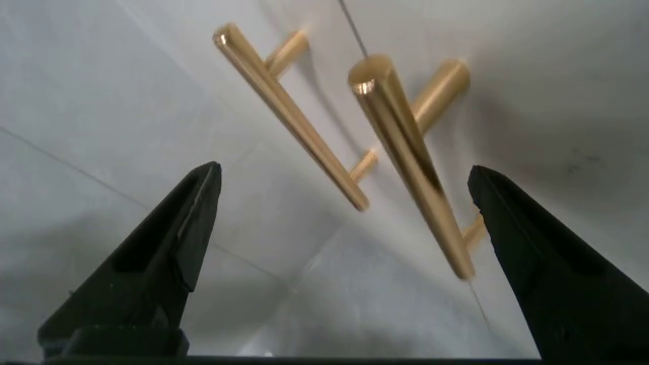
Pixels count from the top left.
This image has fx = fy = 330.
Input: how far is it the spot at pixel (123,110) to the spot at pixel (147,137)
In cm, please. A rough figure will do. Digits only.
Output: 5
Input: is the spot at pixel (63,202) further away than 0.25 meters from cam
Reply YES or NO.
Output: YES
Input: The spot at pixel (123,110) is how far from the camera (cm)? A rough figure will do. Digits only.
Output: 47
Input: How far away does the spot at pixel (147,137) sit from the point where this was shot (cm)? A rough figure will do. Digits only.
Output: 51
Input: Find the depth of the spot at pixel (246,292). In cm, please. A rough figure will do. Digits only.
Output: 79
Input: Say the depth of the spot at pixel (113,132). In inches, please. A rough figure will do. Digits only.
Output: 19
